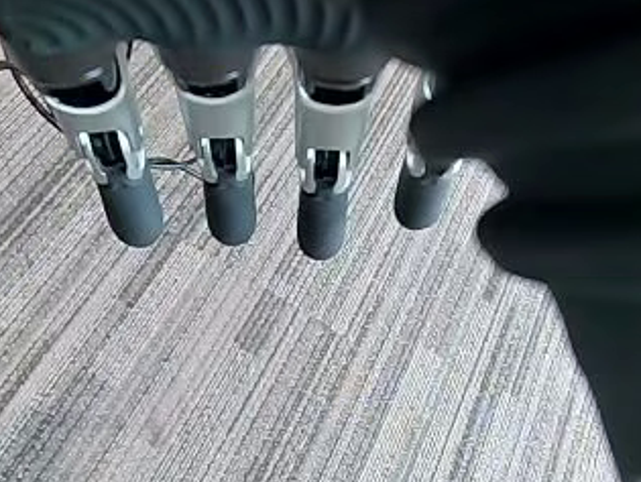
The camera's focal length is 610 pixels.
Q1. Depth to point [281, 190], please. [millimetres] Format: JSON
A1. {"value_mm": 711}

Q2. Depth to point [23, 413], please. [millimetres] Format: JSON
A2. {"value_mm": 492}

Q3. Depth to point [222, 424], please. [millimetres] Format: JSON
A3. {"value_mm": 551}

